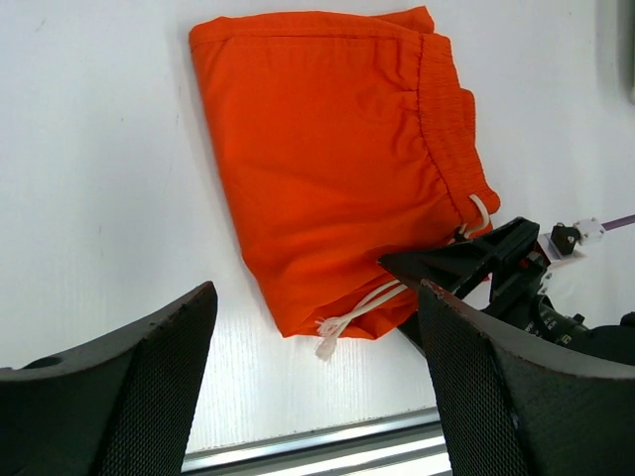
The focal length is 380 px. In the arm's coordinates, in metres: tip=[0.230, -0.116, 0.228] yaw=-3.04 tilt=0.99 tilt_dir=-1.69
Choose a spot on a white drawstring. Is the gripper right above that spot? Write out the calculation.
White drawstring: pixel (359, 305)
Where the gripper would land: (242, 276)
Offset right in the image ~ 0.111 m
Offset up in the image ~ -0.029 m
Image right, in the arm's axes = (cos(yaw), sin(yaw)) = (cos(-3.04), sin(-3.04)) = (-0.995, -0.101)
Image up, in the arm's axes = (-sin(yaw), cos(yaw)) = (0.101, -0.995)
Move = offset right * image right + offset up * image up = 0.111 * (-0.995, -0.101) + (-0.029) * (0.101, -0.995) = (-0.113, 0.018) m
New position = tip + move = (0.230, -0.116) + (-0.113, 0.018) = (0.117, -0.098) m
Distance to move = sqrt((-0.113)**2 + 0.018**2) = 0.114 m
Lined up (within 0.02 m)? 0.114 >= 0.02, so no
